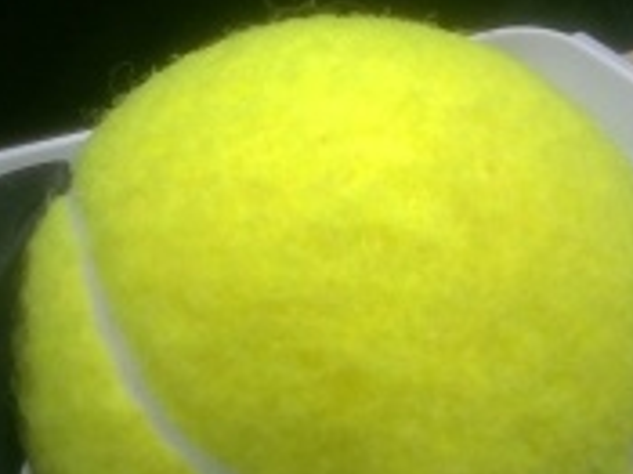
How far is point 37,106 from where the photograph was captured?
3.364ft

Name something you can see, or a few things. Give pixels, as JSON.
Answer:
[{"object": "tennis ball", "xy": [356, 323]}]

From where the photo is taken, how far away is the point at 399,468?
5.1 centimetres

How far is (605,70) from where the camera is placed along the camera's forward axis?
249mm

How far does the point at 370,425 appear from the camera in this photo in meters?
0.051

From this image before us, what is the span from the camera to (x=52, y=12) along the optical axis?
941mm

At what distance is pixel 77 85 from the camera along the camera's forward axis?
102.9cm

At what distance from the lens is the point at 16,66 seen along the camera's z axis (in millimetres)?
969

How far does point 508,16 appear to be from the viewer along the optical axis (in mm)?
1353
